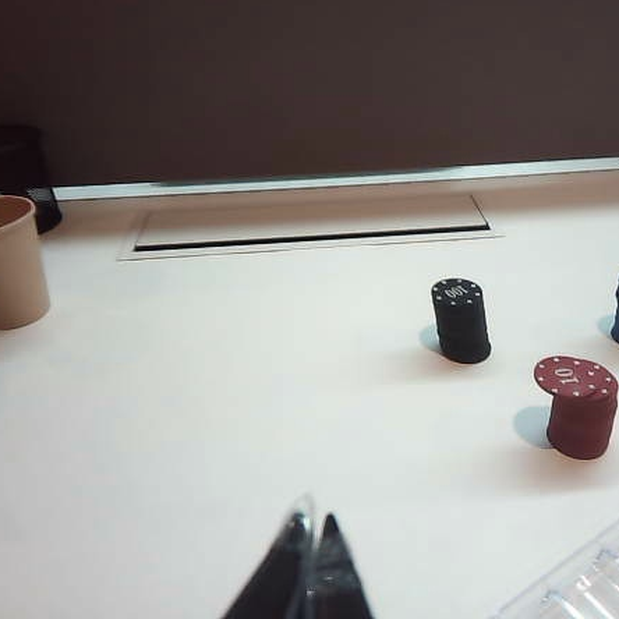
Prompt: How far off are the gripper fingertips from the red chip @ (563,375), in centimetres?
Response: It measures 32.6 cm.

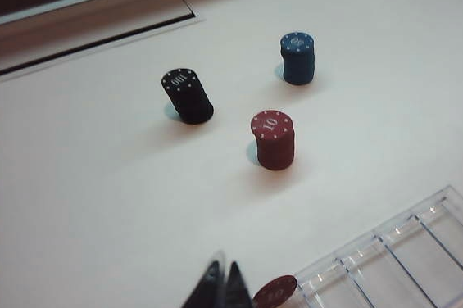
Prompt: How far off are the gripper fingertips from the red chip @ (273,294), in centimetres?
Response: It measures 20.2 cm.

